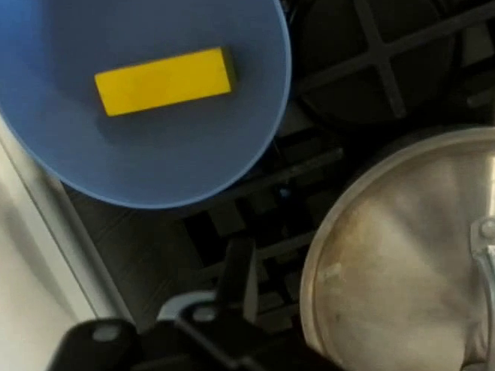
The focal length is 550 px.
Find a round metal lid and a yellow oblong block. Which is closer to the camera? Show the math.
Round metal lid: pixel (433, 254), depth ≈ 30.4 cm
Yellow oblong block: pixel (164, 81), depth ≈ 33.8 cm
Comparison: 30.4 < 33.8
Closer to the camera: round metal lid
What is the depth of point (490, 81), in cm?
36.1
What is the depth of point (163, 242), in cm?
41.3
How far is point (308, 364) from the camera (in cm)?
9.3
